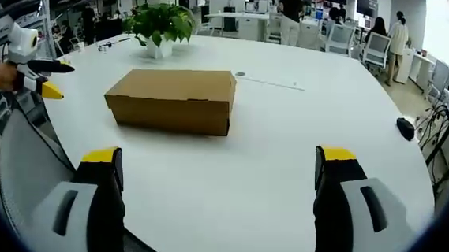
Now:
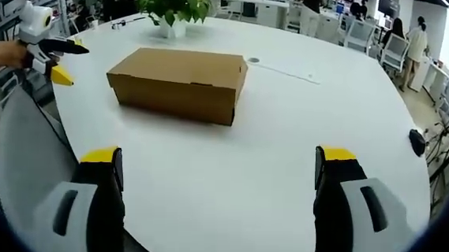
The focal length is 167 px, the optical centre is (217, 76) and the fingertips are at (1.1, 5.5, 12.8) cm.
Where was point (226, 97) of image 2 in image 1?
[221, 110]
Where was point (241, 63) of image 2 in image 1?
[230, 78]
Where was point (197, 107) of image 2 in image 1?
[194, 121]
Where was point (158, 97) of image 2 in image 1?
[156, 115]
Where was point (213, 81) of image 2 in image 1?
[208, 96]
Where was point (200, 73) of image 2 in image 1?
[193, 90]
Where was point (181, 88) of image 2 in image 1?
[178, 105]
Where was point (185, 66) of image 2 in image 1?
[179, 84]
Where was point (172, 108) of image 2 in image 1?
[170, 124]
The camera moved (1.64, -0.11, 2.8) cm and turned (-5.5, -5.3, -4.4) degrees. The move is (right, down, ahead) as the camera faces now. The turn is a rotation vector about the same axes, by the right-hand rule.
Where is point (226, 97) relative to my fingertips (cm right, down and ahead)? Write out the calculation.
Same point in image 1: (221, 110)
Lens distortion: small
With the camera's turn undone = (221, 110) rotated by (5.5, 5.3, 4.4) degrees = (234, 95)
Disparity in x = 234 − 226 = 8 px, too small to triangulate
Depth ≈ 28.9 cm
Right of the camera = (x − centre x) × depth / focal length = (226 − 217) × 28.9 / 167 = 1.6 cm
Down from the camera = (y − centre y) × depth / focal length = (97 − 76) × 28.9 / 167 = 3.6 cm
Offset = (right, down, depth) − fingertips = (1.6, 3.6, 28.9) − (1.1, 5.5, 12.8) = (0.5, -1.9, 16.1) cm
Is that point where the fingertips would close? no
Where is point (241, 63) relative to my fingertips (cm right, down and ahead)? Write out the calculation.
Same point in image 1: (230, 78)
Lens distortion: small
With the camera's turn undone = (230, 78) rotated by (5.5, 5.3, 4.4) degrees = (246, 63)
Disparity in x = 246 − 241 = 5 px, too small to triangulate
Depth ≈ 36.4 cm
Right of the camera ≈ 5.3 cm
Down from the camera ≈ -3.0 cm
Offset = (right, down, depth) − fingertips = (5.3, -3.0, 36.4) − (1.1, 5.5, 12.8) = (4.2, -8.5, 23.6) cm
Is that point where the fingertips would close? no
